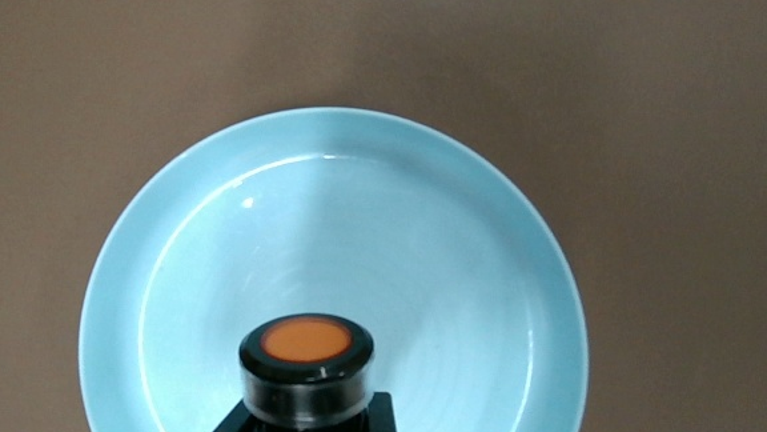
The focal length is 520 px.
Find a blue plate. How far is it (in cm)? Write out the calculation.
Position in the image: (360, 216)
Edge pixels: (89, 286), (579, 301)
Size in pixels = √((579 - 89)² + (301 - 286)²) = 490 px
True size ≈ 17.7 cm
Distance from the camera = focal length × true size / size in pixels = 520 × 17.7 / 490 = 18.8 cm
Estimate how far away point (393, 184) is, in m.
0.193
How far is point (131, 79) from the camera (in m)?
0.203
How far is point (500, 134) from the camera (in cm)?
19.7
